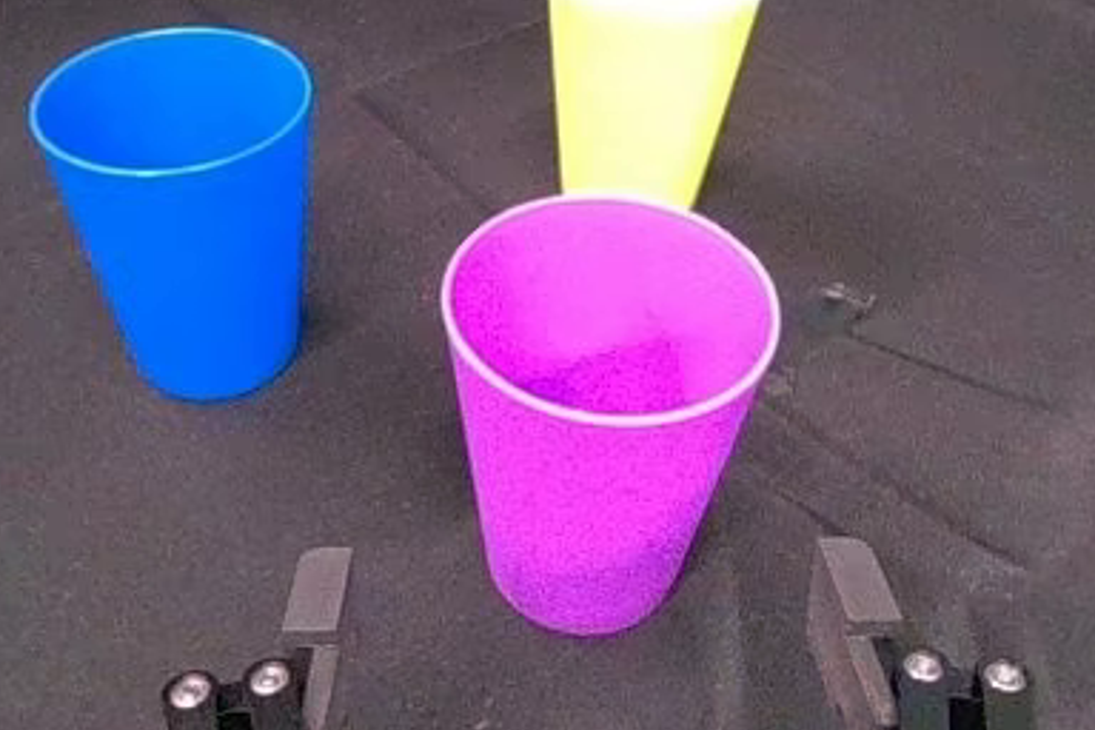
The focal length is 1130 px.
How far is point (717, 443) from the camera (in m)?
0.203
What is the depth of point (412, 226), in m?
0.356
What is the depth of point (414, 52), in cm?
44.1
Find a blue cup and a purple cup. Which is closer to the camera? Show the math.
Blue cup: at (175, 132), depth: about 29.9 cm
Purple cup: at (611, 326), depth: about 25.3 cm
Comparison: 25.3 < 29.9
Closer: purple cup
